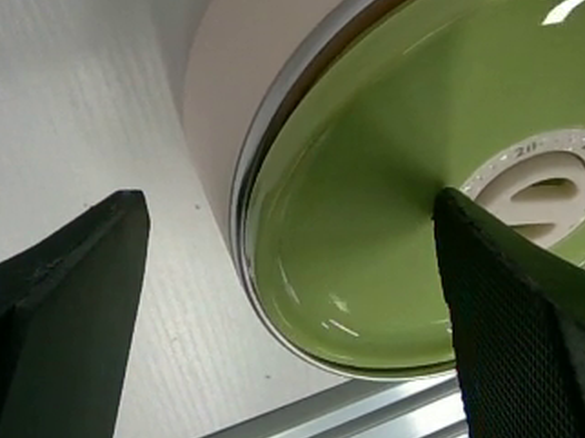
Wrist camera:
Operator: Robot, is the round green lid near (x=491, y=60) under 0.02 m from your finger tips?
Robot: Nope
